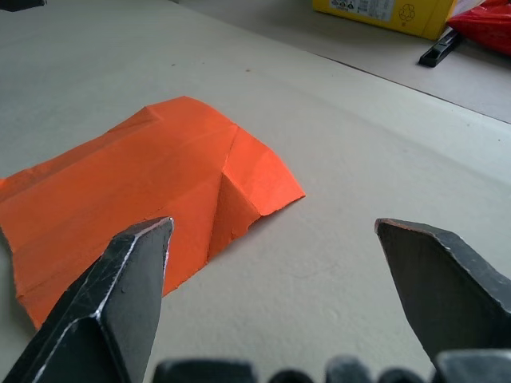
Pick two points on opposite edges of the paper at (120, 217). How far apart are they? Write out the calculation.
Physical size ≈ 14.9 cm
Edges: (13, 271), (264, 146)
Apparent size = √((264 − 13)² + (271 − 146)²) = 280 px
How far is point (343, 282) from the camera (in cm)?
14.3
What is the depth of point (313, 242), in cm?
15.9
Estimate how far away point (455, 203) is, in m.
0.166
